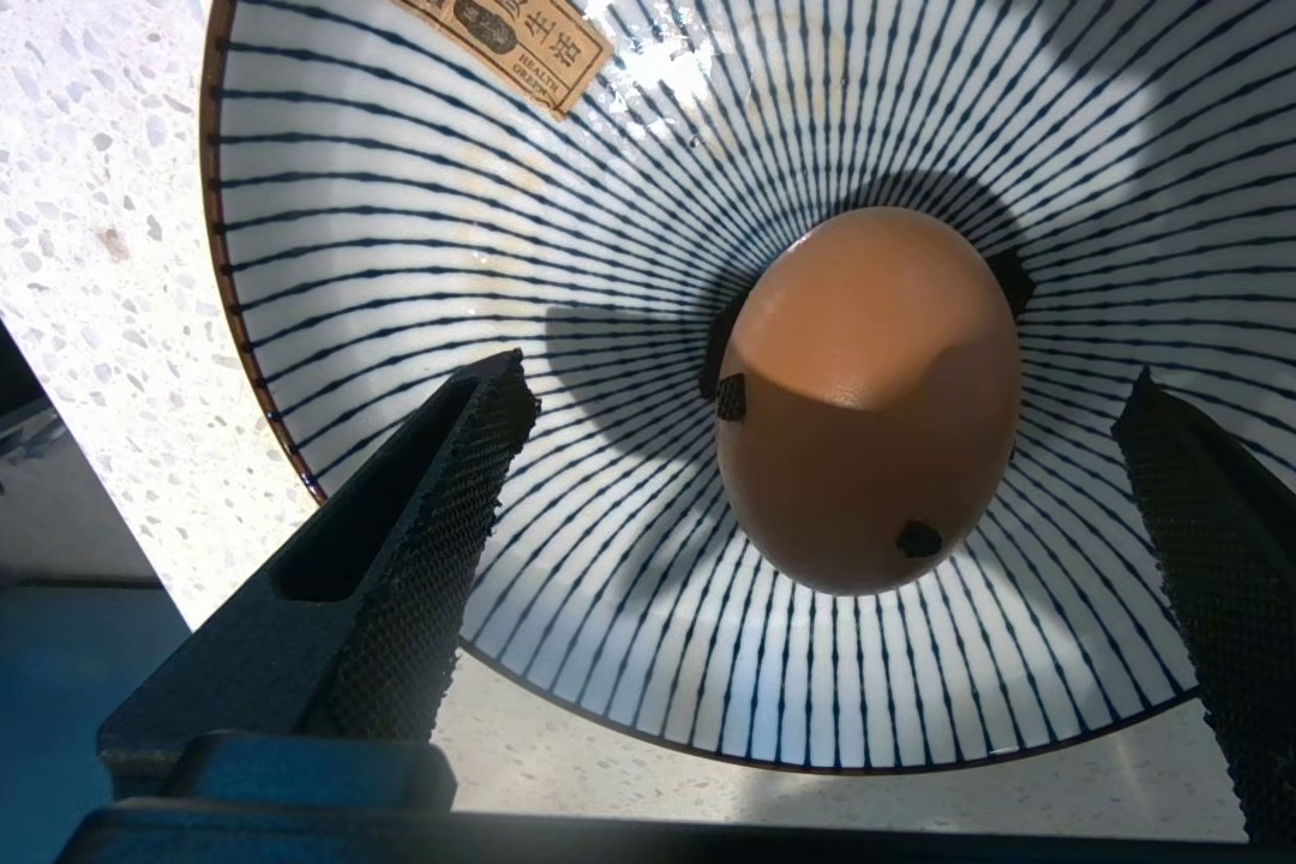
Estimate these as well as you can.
the blue-striped dish/the spotted brown egg closer to camera:
the spotted brown egg
the spotted brown egg_width:
4 cm
the blue-striped dish to the spotted brown egg straight line:
7 cm
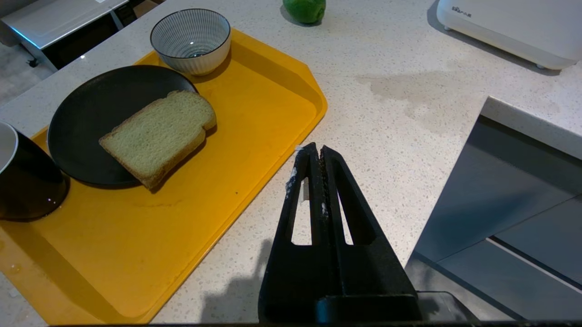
the mug/the black plate closer to camera:
the mug
the bread_width:
13 cm
the yellow tray to the mug straight line:
31 cm
